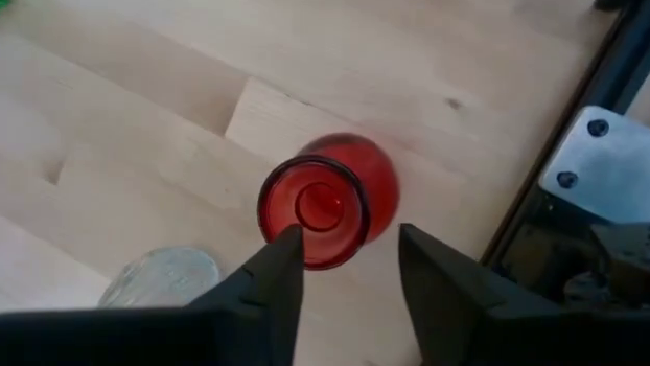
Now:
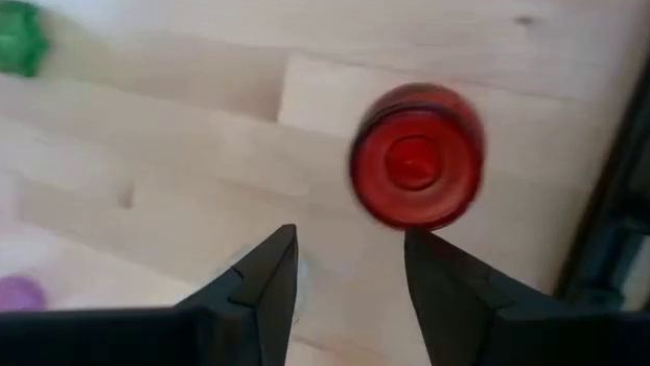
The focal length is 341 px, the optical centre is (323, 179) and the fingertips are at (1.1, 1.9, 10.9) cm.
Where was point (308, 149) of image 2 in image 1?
[245, 167]
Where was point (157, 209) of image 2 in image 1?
[83, 193]
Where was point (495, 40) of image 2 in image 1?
[427, 113]
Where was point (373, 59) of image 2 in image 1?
[320, 101]
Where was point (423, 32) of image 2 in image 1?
[368, 91]
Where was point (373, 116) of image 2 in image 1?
[295, 157]
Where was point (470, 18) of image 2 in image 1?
[410, 89]
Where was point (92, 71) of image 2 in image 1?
[53, 40]
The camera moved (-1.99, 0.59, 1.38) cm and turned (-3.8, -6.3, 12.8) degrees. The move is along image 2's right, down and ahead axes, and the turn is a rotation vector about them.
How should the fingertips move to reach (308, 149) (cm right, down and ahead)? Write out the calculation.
In image 1: (245, 167)
Lens distortion: small
With the camera's turn undone = (245, 167) rotated by (3.8, 6.3, -12.8) degrees = (280, 158)
Shift in x = 280 - 308 = -28 px
Pixels from centre = 280 - 323 = -43 px
Depth = (focal length * move right - pixels from centre * move ahead) / shift = (341 * (-1.99) - (-43) * 1.38) / (-28) = (-678.59 - (-59.34)) / (-28) = -619.25 / (-28) = 22.1 cm
Right of the camera = (x - centre x) * depth / focal length = (308 - 323) * 22.1 / 341 = -1.0 cm
Down from the camera = (y - centre y) * depth / focal length = (149 - 179) * 22.1 / 341 = -1.9 cm
From the fingertips = (right, down, depth) - fingertips = (-1.0, -1.9, 22.1) - (1.1, 1.9, 10.9) = (-2.1, -3.8, 11.2) cm
Is that point where the fingertips would close? no
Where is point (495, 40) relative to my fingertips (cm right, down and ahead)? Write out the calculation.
In image 1: (427, 113)
Lens distortion: small
With the camera's turn undone = (427, 113) rotated by (3.8, 6.3, -12.8) degrees = (450, 59)
Shift in x = 450 - 495 = -45 px
Pixels from centre = 450 - 323 = 127 px
Depth = (focal length * move right - pixels from centre * move ahead) / shift = (341 * (-1.99) - 127 * 1.38) / (-45) = (-678.59 - 175.26) / (-45) = -853.85 / (-45) = 19.0 cm
Right of the camera = (x - centre x) * depth / focal length = (495 - 323) * 19.0 / 341 = 9.6 cm
Down from the camera = (y - centre y) * depth / focal length = (40 - 179) * 19.0 / 341 = -7.7 cm
From the fingertips = (right, down, depth) - fingertips = (9.6, -7.7, 19.0) - (1.1, 1.9, 10.9) = (8.5, -9.6, 8.1) cm
Is that point where the fingertips would close? no
